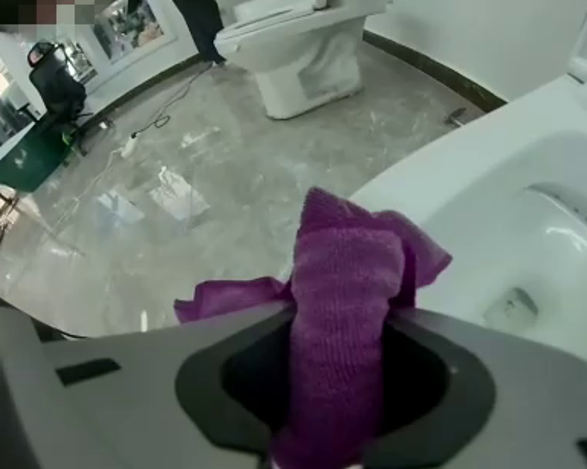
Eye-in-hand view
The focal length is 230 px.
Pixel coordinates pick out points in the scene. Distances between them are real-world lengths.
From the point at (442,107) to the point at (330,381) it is 105.9 cm.
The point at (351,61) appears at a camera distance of 86.9 cm.
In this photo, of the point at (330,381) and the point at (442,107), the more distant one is the point at (442,107).
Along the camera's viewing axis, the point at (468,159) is 13.7 cm out.
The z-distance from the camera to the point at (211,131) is 114.8 cm.
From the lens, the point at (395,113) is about 80.0 cm away.
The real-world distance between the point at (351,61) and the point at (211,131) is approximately 81.0 cm.
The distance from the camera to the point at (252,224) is 75.5 cm.
